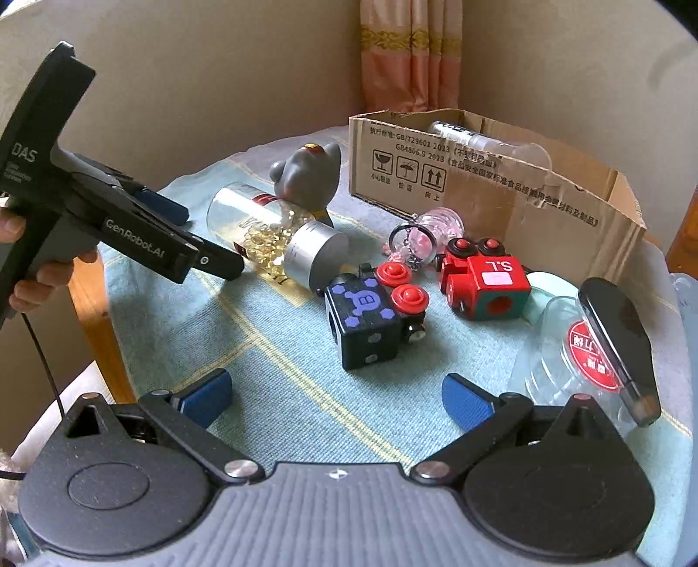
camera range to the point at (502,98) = 72.7 cm
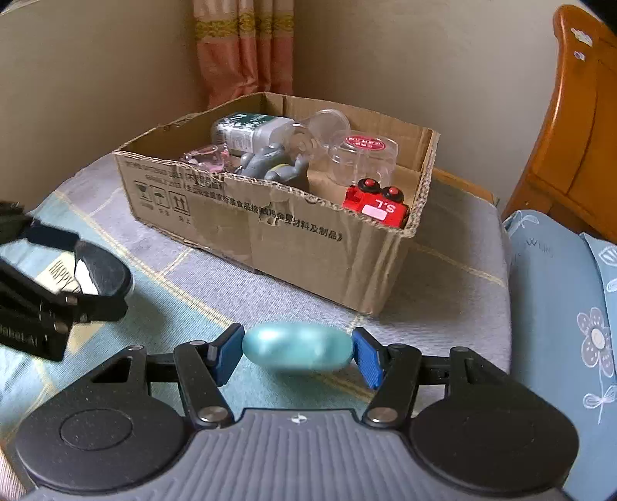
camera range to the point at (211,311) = 19.5 cm
